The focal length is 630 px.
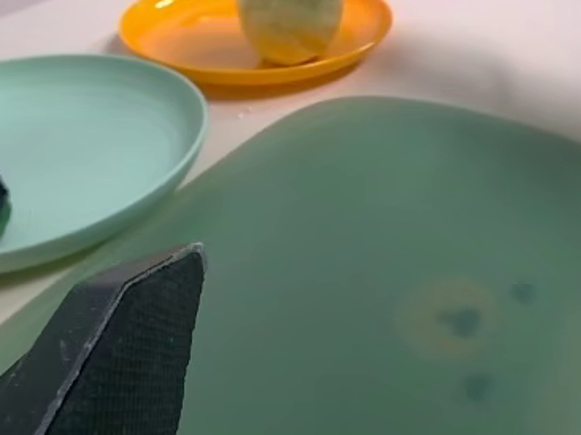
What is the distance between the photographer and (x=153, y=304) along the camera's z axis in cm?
8.4

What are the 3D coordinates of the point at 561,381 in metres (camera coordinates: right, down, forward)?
(0.096, 0.059, 0.214)

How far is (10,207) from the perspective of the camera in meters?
0.298

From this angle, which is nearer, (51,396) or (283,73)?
(51,396)

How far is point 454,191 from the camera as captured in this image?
1.003ft

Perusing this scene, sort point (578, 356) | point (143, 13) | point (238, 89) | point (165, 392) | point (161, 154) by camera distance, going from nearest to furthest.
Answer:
1. point (165, 392)
2. point (578, 356)
3. point (161, 154)
4. point (238, 89)
5. point (143, 13)

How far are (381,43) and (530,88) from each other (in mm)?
121

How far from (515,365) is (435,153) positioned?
0.144m

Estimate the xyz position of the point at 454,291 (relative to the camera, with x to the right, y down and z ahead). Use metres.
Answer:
(0.067, 0.030, 0.253)

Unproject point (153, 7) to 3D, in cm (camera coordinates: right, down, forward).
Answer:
(-10.6, -16.5, 50.3)

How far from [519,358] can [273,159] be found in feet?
0.560

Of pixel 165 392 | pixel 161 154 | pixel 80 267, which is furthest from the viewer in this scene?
pixel 161 154

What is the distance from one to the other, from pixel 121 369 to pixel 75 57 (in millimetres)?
371

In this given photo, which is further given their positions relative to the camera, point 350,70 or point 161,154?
point 350,70

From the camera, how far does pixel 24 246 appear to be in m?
0.264

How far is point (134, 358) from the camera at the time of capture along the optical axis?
77mm

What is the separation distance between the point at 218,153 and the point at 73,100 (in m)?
0.106

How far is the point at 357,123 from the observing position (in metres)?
0.367

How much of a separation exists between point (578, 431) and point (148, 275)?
174 mm

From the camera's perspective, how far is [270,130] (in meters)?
0.365

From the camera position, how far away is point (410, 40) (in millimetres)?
468

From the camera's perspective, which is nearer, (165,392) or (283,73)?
(165,392)

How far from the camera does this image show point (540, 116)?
0.363 m
